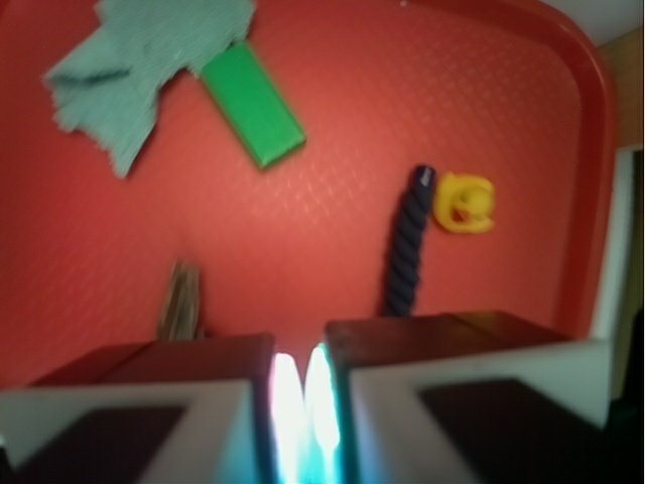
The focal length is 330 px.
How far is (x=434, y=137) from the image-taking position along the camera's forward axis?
0.19 metres

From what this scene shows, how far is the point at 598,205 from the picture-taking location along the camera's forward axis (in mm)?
186

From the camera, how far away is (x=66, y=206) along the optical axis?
17.9 cm

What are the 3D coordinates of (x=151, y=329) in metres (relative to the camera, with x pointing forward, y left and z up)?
(0.185, 0.087, -0.046)

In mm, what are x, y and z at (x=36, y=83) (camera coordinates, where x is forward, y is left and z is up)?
(173, 154, 94)

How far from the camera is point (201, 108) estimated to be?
0.588 ft

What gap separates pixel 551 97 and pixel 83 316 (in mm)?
311

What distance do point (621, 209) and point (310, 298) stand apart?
0.717ft

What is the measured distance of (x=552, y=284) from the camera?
197mm

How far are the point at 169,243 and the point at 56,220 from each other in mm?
66

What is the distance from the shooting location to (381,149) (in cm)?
18.7

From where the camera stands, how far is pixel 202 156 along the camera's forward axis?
18.1 centimetres

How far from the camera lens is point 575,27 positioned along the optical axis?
18.6 centimetres

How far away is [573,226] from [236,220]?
0.20 metres

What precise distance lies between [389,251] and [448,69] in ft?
0.37

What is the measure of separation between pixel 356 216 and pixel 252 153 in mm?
66

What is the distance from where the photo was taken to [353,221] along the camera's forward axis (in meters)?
0.19

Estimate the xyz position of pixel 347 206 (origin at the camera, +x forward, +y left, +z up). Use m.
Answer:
(0.187, -0.023, 0.023)
